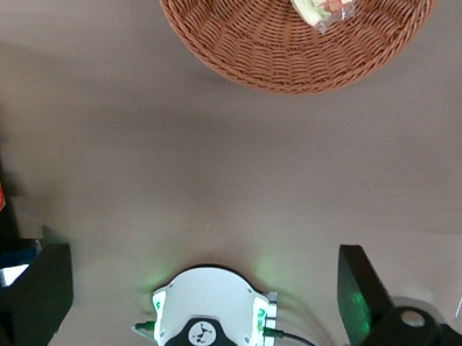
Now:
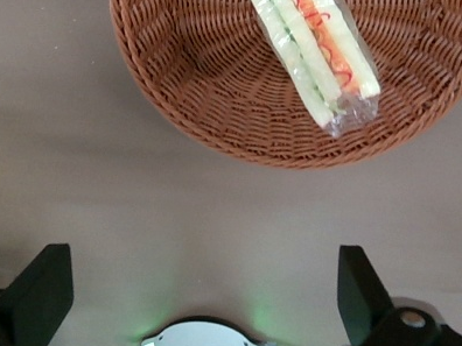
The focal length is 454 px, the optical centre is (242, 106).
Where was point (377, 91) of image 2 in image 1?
[354, 1]
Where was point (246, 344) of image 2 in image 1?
[250, 291]
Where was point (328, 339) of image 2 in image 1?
[324, 288]
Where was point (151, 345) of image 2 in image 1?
[162, 294]
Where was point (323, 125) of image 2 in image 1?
[314, 24]
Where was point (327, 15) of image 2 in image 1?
out of view
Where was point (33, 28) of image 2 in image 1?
out of view
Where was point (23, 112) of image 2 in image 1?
[66, 58]
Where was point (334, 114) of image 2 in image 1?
[322, 16]
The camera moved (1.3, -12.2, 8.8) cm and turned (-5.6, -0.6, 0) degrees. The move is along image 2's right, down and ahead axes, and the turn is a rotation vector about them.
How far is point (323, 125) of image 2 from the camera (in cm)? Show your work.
In image 1: (314, 24)
Lens distortion: small
Without the rotation = (314, 24) rotated by (5.6, 0.6, 0) degrees = (321, -23)
Parallax in y = -23 - 125 = -148 px
Pixels from centre = -23 - 106 = -129 px
Depth = (focal length * move down - pixels from centre * move ahead) / parallax = (454 * (-12.2) - (-129) * 8.8) / (-148) = (-5538.8 - (-1135.2)) / (-148) = -4403.6 / (-148) = 29.8 cm
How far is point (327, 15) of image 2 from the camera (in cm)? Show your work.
In image 1: out of view, so can't triangulate
Estimated depth: about 30.0 cm
